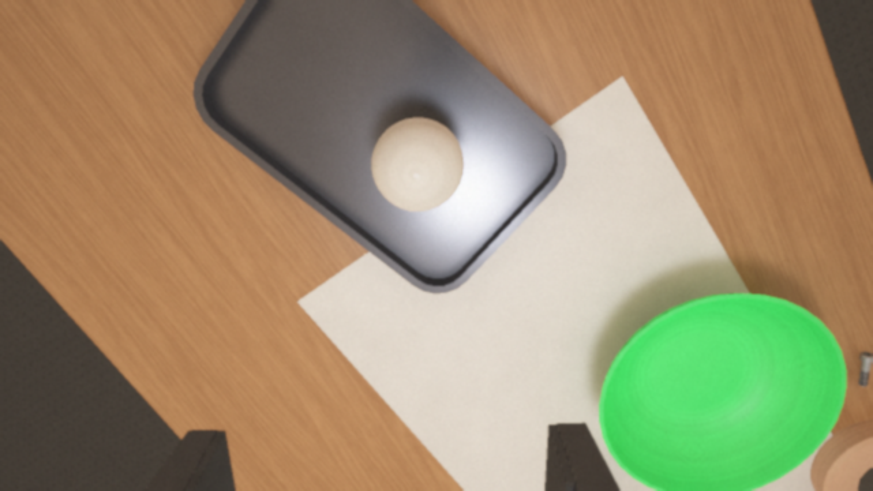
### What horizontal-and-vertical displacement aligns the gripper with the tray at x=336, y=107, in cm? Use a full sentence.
Depth aside, aligning with the tray at x=336, y=107 needs a move of 5.3 cm to the left and 4.0 cm up.

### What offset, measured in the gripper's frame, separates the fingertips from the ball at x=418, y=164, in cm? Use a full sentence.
Expressed in the hand's own frame, the displacement to the ball at x=418, y=164 is 0.1 cm to the right, 1.4 cm up and 22.2 cm forward.

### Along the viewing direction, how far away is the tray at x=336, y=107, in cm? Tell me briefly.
The tray at x=336, y=107 sits 35.9 cm from the camera.

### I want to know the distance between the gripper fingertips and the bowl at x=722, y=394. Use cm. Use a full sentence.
Measured from the fingertips, the bowl at x=722, y=394 is 39.9 cm away.

